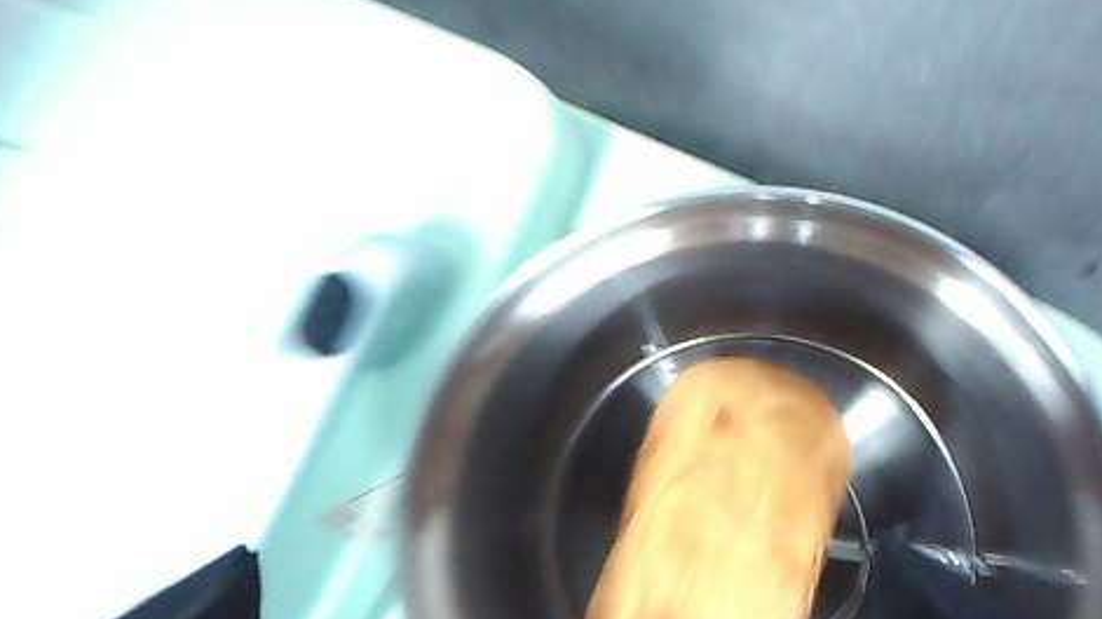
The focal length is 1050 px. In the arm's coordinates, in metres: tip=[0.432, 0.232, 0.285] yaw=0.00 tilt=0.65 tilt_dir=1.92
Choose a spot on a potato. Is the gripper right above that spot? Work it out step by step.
Potato: pixel (699, 606)
Spot straight below the gripper: (691, 576)
Gap right in the image ≈ 0.002 m
Gap up in the image ≈ -0.006 m
Image right, in the arm's axes = (cos(yaw), sin(yaw)) = (cos(0.00), sin(0.00)) = (1.000, 0.000)
Image up, in the arm's axes = (-sin(yaw), cos(yaw)) = (0.000, 1.000)
Move = gap right × image right + gap up × image up = 0.002 × (1.000, 0.000) + (-0.006) × (0.000, 1.000) = (0.002, -0.006) m
Target = tip + move = (0.432, 0.232) + (0.002, -0.006) = (0.434, 0.226) m
Length of the move = √(0.002² + (-0.006)²) = 0.006 m
Lined up (within 0.02 m)? 0.006 < 0.02, so yes
